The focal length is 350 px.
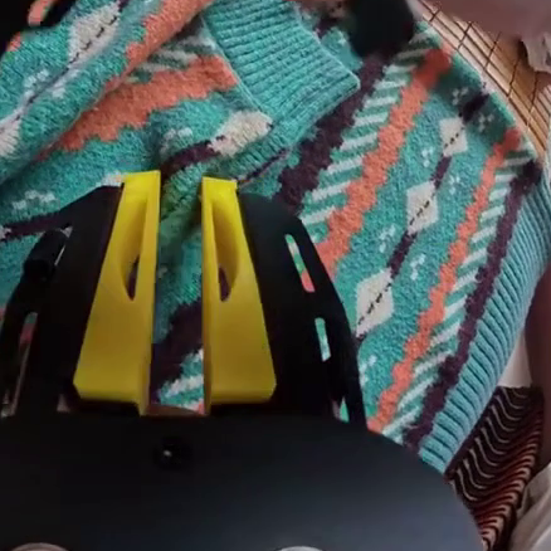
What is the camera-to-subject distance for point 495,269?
0.254 meters

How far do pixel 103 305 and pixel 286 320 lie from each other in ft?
0.135

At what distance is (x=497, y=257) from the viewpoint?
256 millimetres

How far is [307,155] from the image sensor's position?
7.53 inches

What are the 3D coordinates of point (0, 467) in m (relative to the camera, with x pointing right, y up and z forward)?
(-0.040, -0.035, 0.043)

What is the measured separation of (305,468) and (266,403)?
0.018 meters

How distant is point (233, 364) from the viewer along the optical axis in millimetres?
74

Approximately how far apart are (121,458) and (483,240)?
27.3cm

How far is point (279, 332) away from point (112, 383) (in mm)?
37

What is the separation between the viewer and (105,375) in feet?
0.213

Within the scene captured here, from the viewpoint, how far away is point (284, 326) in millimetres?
82

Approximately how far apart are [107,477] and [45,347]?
1.24 inches

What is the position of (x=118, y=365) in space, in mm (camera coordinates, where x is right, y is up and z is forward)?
(-30, -19, 67)

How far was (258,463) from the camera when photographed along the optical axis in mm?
56

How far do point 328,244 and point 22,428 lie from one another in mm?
173

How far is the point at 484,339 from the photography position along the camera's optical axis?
247mm

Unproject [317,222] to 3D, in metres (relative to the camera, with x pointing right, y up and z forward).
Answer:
(0.023, 0.028, 0.196)

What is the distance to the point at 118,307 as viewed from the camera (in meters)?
0.075
